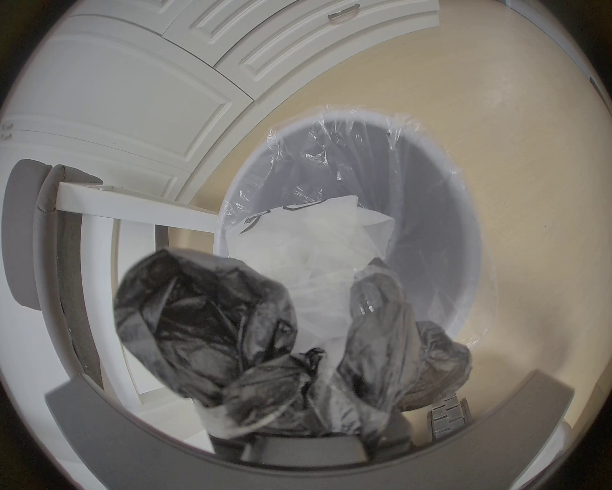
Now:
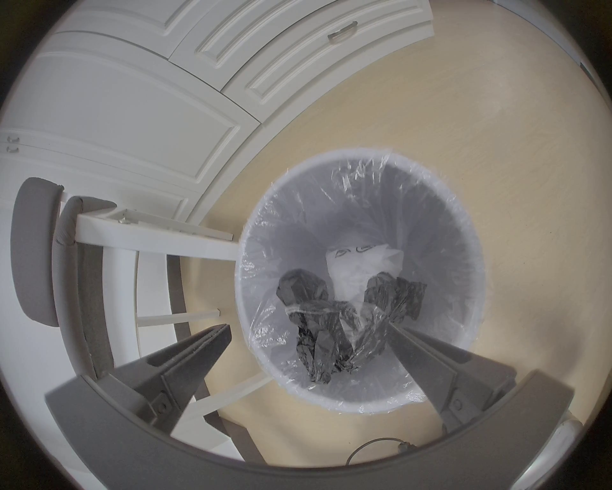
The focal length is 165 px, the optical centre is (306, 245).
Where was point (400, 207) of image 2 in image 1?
[394, 174]
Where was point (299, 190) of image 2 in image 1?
[288, 155]
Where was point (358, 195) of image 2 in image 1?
[349, 161]
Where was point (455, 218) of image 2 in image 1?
[452, 183]
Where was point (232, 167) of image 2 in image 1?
[223, 145]
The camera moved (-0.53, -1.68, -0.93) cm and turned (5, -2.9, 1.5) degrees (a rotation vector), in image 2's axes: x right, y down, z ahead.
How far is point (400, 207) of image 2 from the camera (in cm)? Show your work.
Same point in image 1: (394, 174)
Lens distortion: too large to triangulate
Estimated depth ≈ 13.3 cm
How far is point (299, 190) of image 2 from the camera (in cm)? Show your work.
Same point in image 1: (288, 155)
Lens distortion: too large to triangulate
Estimated depth ≈ 16.2 cm
